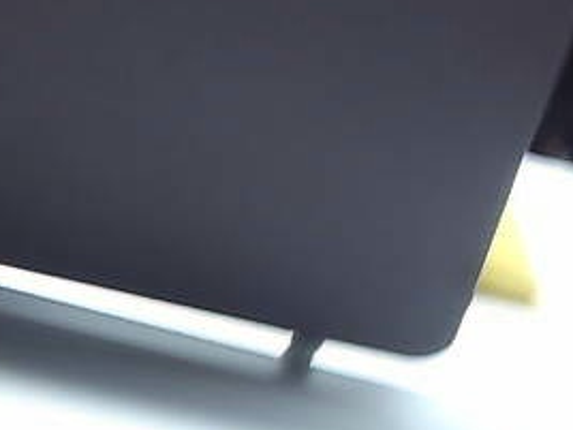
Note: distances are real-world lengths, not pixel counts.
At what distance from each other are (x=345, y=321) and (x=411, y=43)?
19.6 cm

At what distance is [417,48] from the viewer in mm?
590

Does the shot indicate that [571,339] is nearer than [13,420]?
No

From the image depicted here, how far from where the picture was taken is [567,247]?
3.831 feet

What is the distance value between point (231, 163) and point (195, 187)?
0.029m

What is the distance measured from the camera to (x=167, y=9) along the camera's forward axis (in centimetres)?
58.8

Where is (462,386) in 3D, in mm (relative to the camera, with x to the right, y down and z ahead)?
(138, 134, 767)

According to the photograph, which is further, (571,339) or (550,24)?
(571,339)

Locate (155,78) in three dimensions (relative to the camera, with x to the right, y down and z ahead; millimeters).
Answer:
(-82, -86, 605)

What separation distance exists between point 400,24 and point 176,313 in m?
0.293

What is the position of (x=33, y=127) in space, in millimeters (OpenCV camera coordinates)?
(-164, -57, 623)

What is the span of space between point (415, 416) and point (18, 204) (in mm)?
318

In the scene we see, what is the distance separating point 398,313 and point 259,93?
18.0cm

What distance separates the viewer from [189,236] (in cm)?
64.7

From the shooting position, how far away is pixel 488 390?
77.5 cm

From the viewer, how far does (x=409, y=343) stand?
2.202 feet

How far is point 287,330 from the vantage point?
67.4 centimetres

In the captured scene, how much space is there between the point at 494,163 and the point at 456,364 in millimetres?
240

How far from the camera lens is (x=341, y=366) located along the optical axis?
742 millimetres

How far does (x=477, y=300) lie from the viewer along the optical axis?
3.077 feet
